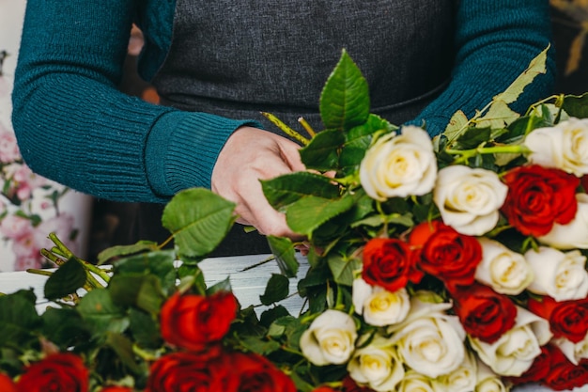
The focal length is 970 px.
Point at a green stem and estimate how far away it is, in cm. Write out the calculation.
Position in the image: (487, 151)
Opposite edges: (445, 151), (528, 148)
Span in the image = sqrt((528 - 445)^2 + (151 - 148)^2) = 83 px
Real span ≈ 6.5 cm
Depth = focal length * real span / span in the image = 970 * 6.5 / 83 = 76.0 cm
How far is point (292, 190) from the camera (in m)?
0.784
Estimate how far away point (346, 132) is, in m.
0.802
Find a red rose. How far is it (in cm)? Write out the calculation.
Position in the image: (539, 198)
Opposite edges: (502, 207), (579, 184)
Span in the image = sqrt((579 - 502)^2 + (207 - 184)^2) = 80 px
Real span ≈ 6.1 cm
Depth = focal length * real span / span in the image = 970 * 6.1 / 80 = 74.0 cm
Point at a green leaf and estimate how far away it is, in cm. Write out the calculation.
Position in the image: (345, 96)
Opposite edges: (341, 130), (347, 53)
Span in the image = sqrt((347 - 341)^2 + (130 - 53)^2) = 77 px
Real span ≈ 6.2 cm
Depth = focal length * real span / span in the image = 970 * 6.2 / 77 = 78.1 cm
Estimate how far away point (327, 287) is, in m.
0.832
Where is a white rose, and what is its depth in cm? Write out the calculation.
Position in the image: (429, 338)
Opposite edges: (410, 301), (451, 371)
Span in the image = sqrt((451 - 410)^2 + (371 - 301)^2) = 81 px
Real span ≈ 6.3 cm
Depth = focal length * real span / span in the image = 970 * 6.3 / 81 = 75.4 cm
